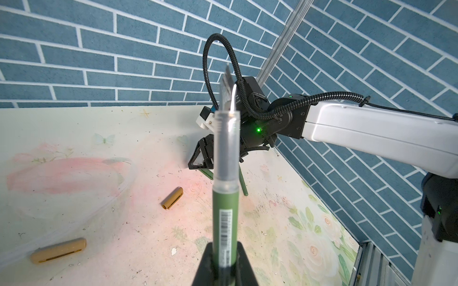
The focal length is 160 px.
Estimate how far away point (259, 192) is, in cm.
49.3
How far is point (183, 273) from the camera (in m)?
0.289
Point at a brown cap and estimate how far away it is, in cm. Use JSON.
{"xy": [172, 197], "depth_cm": 35.4}
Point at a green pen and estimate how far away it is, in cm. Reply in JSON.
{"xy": [226, 217], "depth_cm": 6.1}
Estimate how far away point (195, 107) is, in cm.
62.0
